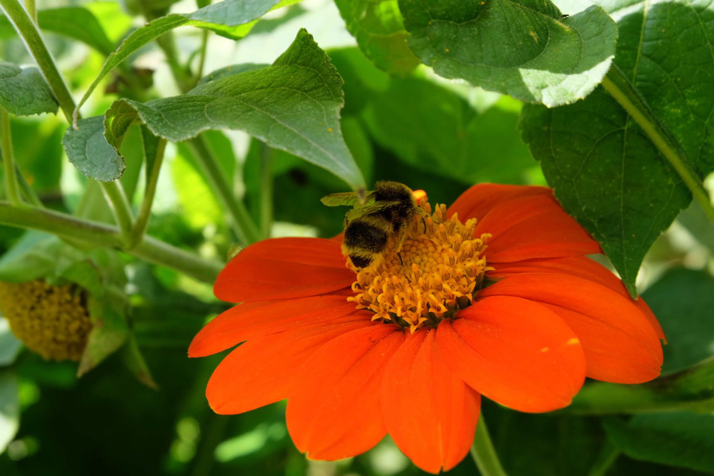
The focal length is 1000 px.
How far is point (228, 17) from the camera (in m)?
0.132
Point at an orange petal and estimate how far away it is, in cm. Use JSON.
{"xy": [593, 323], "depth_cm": 14.4}
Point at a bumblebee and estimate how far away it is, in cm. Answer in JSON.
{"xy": [375, 221], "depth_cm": 17.1}
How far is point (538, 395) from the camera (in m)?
0.133
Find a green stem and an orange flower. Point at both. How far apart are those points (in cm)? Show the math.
Green stem: pixel (148, 197), depth ≈ 16.9 cm
Orange flower: pixel (427, 330), depth ≈ 16.1 cm
Difference in the image plane ≈ 5.1 cm
Depth difference = 16.9 - 16.1 = 0.8 cm
Straight-line distance = √(difference in the image plane² + depth difference²) = √(5.1² + 0.8²) = 5.2 cm
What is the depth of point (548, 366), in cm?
13.5
